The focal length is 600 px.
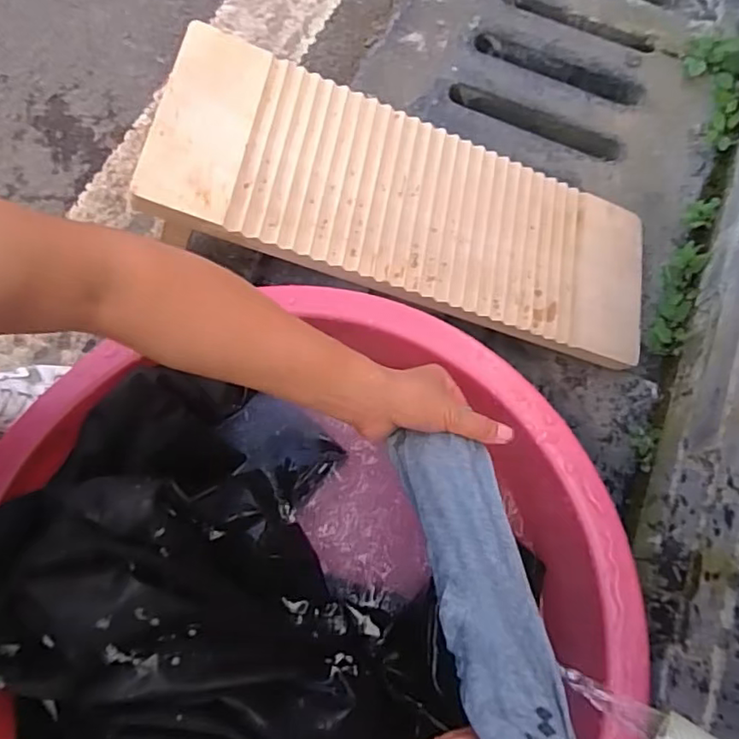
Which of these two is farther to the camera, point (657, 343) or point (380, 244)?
point (657, 343)

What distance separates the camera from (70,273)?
347mm

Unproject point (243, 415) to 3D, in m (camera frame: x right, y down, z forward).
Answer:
(-0.125, 0.045, 0.603)

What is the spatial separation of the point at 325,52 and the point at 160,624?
739mm

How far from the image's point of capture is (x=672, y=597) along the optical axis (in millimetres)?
490

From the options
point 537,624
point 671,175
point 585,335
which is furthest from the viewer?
point 671,175

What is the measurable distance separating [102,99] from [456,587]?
747 millimetres

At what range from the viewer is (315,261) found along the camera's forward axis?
550 millimetres

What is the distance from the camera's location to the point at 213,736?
0.449 meters

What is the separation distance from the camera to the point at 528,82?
81.1 centimetres

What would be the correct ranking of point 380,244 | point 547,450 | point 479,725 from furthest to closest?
point 380,244 → point 547,450 → point 479,725

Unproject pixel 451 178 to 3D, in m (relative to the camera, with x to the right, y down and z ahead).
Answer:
(0.088, -0.206, 0.632)

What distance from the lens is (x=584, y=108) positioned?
31.40 inches

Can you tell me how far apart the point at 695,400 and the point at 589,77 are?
1.648ft

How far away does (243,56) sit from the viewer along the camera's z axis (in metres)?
0.562

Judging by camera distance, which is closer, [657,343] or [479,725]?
[479,725]

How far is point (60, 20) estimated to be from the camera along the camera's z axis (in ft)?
2.685

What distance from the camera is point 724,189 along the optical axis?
73.7cm

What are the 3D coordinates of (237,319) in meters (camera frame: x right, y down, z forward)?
(-0.088, -0.034, 0.399)

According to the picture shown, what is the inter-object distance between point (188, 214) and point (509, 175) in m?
0.356

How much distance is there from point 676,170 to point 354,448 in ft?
1.878

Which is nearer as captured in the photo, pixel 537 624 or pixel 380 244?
pixel 537 624

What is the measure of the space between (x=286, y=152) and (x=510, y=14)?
508mm
